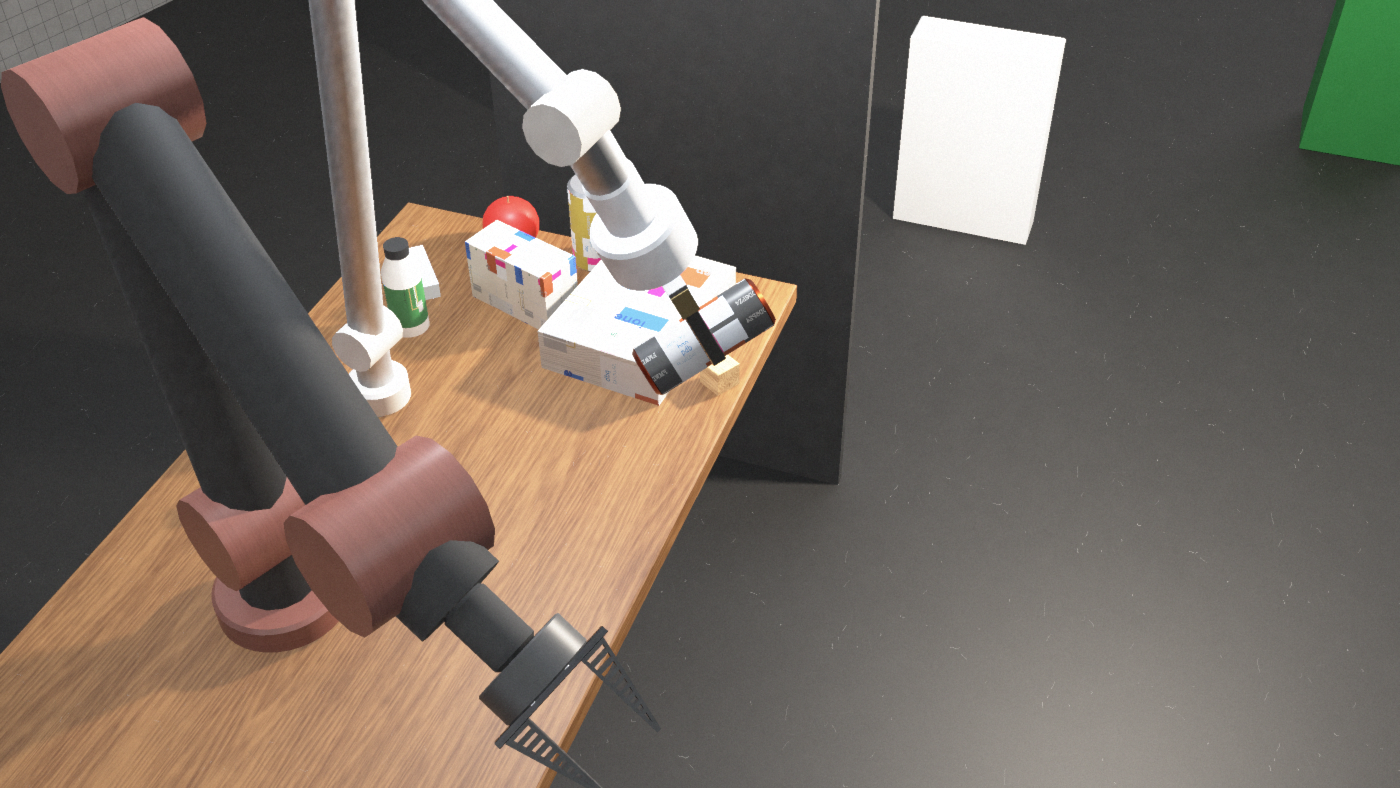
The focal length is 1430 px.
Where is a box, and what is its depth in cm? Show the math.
Location: (519, 273)
Opposite edges: (466, 247), (566, 297)
Size in pixels = sqrt((566 - 466)^2 + (297 - 247)^2) = 112 px
Actual size: about 14.2 cm
Distance = focal length * actual size / size in pixels = 1430 * 14.2 / 112 = 181.3 cm
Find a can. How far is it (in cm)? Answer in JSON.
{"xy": [685, 350], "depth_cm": 134.1}
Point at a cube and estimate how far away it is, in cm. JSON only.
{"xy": [721, 376], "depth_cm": 167.9}
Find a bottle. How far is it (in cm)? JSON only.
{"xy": [404, 287], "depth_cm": 173.0}
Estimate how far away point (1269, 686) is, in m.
2.160
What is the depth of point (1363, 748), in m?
2.077
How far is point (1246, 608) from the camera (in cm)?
227.2
